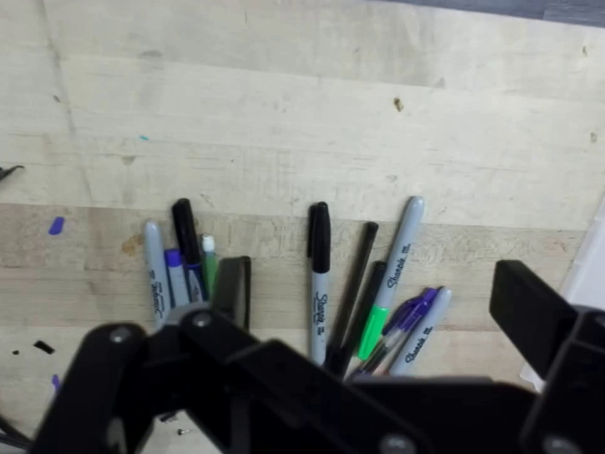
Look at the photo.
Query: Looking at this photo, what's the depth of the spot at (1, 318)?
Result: 12.2 inches
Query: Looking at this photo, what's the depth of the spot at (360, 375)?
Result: 14.8 inches
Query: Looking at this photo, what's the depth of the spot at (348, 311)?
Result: 13.5 inches
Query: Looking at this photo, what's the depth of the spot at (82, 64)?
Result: 10.0 inches
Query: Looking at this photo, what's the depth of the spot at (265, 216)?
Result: 12.2 inches
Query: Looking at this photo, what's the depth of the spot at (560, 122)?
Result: 12.4 inches
